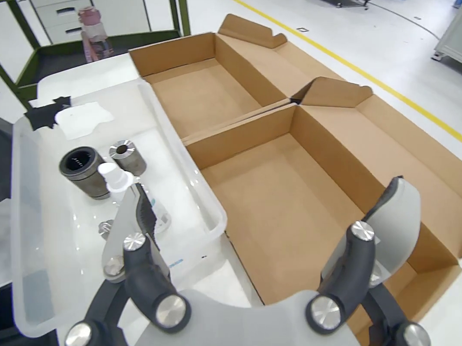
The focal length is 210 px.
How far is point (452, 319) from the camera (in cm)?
31.2
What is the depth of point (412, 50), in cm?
227.0
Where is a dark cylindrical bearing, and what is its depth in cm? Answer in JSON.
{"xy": [87, 177], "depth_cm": 27.3}
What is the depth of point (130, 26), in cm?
156.3
